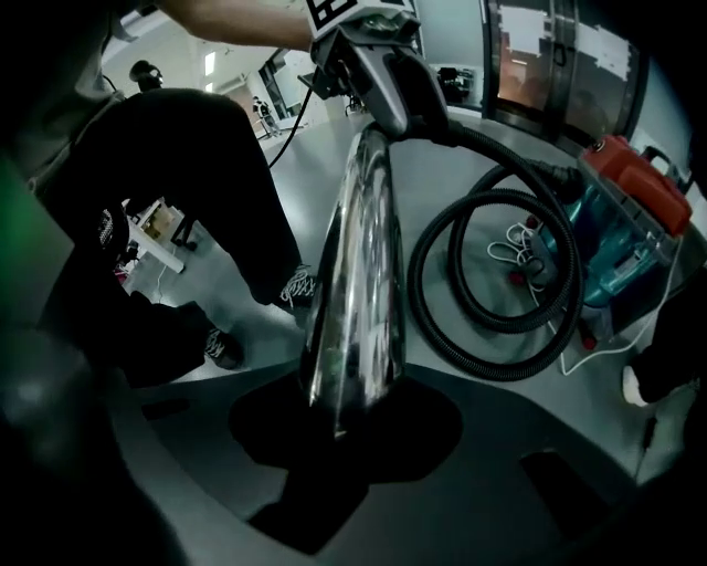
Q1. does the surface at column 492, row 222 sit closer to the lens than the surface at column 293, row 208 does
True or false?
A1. True.

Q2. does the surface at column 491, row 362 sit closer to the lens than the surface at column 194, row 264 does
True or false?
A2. True.

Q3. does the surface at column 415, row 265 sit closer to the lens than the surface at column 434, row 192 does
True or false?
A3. True.

